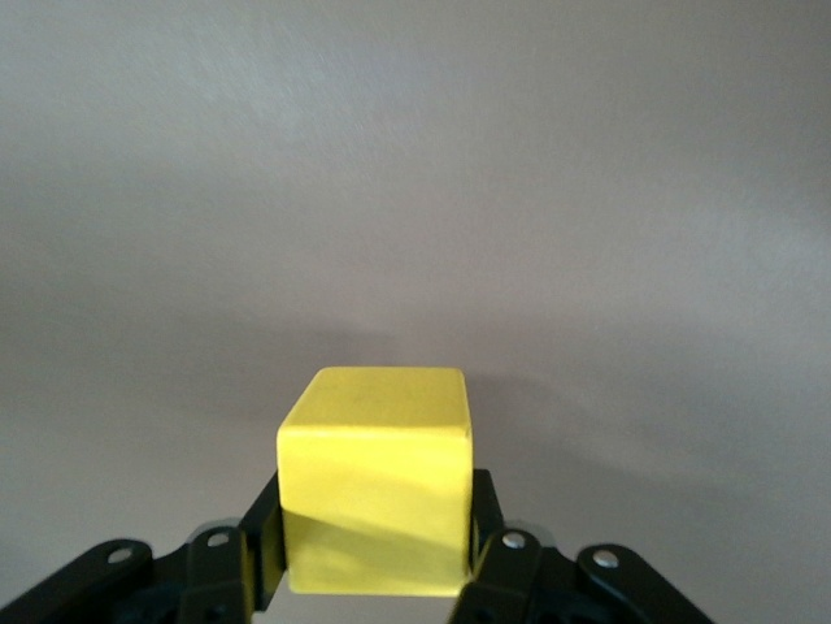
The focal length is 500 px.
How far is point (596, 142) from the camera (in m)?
0.203
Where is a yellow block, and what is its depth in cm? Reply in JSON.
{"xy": [377, 441], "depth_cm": 12.1}
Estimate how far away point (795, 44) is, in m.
0.189
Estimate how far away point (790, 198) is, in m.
0.199
